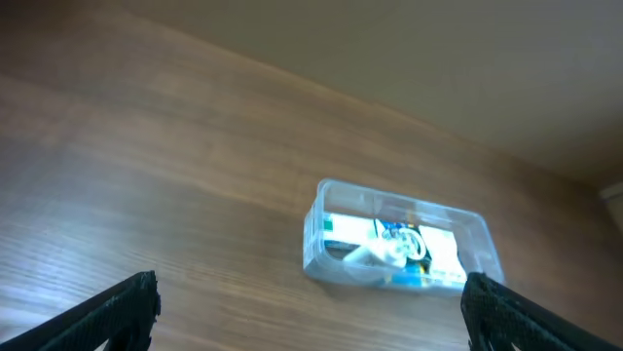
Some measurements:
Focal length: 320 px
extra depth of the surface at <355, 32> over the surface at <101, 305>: 604 millimetres
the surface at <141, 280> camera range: 87 millimetres
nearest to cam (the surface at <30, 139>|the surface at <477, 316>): the surface at <477, 316>
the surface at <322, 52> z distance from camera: 721 millimetres
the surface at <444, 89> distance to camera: 758 millimetres
